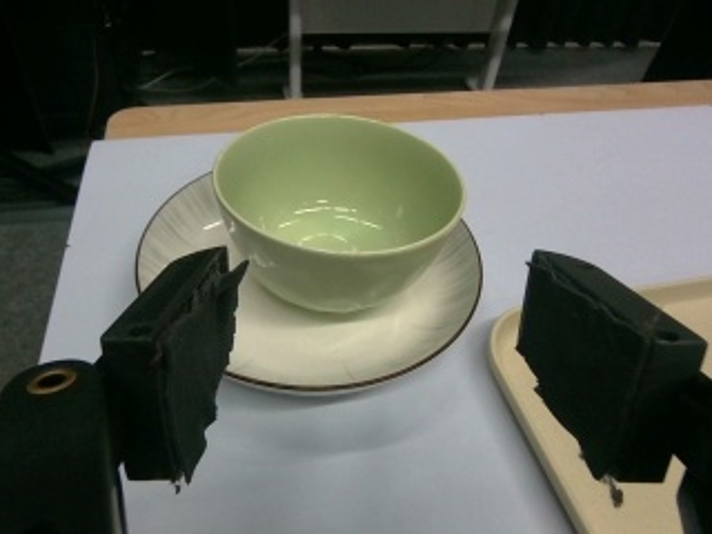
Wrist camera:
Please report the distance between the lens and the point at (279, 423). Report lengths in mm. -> 217 mm.
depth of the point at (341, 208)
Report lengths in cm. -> 30.0 cm.
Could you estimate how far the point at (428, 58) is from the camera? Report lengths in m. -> 2.103 m.
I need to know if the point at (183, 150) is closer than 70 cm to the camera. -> Yes.
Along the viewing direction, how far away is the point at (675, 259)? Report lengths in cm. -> 32.5 cm.
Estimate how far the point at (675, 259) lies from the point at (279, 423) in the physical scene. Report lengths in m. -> 0.278 m.
